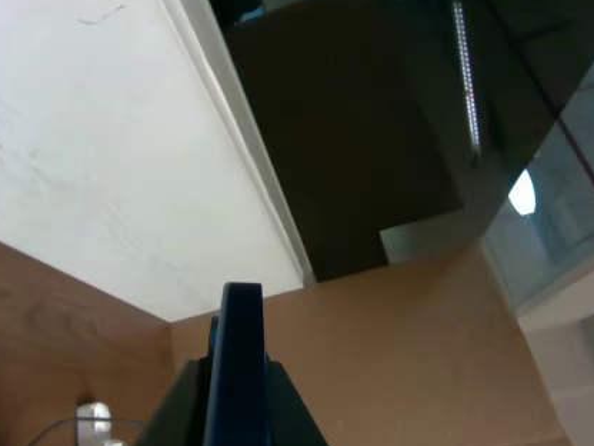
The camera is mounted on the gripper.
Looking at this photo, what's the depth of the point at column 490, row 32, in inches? Roughly 22.1 inches.
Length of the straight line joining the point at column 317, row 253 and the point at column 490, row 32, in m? Roughly 0.567 meters.
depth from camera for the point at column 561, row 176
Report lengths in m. Roughly 3.325 meters.
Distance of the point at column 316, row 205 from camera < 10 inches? Nope.
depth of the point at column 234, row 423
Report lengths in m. Roughly 0.068 meters.
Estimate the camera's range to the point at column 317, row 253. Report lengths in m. Roughly 1.018 meters.
